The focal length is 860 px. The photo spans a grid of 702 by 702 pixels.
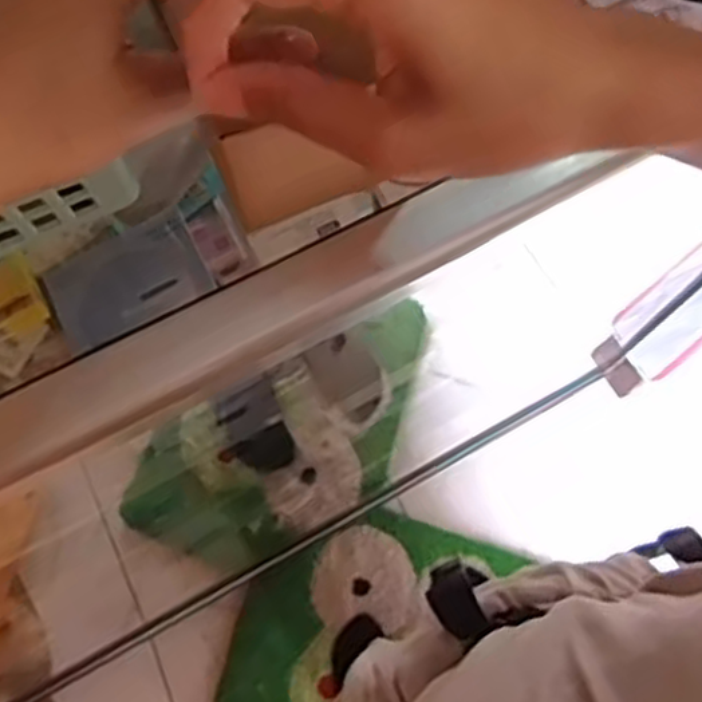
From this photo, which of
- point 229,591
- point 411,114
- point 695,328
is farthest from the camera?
point 229,591

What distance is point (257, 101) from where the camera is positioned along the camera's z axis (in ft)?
0.728

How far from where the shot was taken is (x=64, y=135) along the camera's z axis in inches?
9.07

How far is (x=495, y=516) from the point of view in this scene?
4.540 ft

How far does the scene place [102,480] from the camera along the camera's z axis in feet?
4.337

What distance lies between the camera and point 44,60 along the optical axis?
227mm

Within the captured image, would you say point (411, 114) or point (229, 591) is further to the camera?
point (229, 591)

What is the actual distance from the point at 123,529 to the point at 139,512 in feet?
0.122

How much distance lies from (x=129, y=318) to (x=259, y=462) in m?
0.886

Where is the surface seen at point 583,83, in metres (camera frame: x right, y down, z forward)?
(0.061, -0.070, 0.216)

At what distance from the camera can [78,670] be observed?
1.280 m

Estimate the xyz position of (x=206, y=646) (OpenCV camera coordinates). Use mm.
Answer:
(-202, 387, 1313)

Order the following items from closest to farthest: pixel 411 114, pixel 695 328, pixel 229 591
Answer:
pixel 411 114
pixel 695 328
pixel 229 591

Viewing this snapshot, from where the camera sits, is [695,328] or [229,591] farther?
[229,591]

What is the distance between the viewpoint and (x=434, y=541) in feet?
4.251

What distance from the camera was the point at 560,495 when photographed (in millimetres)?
1340

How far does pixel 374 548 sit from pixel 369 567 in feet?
0.081

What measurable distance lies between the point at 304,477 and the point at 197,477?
0.154 m

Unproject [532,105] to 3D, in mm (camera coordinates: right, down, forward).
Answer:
(46, -63, 212)

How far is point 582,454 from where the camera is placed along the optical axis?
1.337m

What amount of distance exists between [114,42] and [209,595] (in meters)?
1.175

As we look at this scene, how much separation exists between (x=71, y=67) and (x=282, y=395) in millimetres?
1109
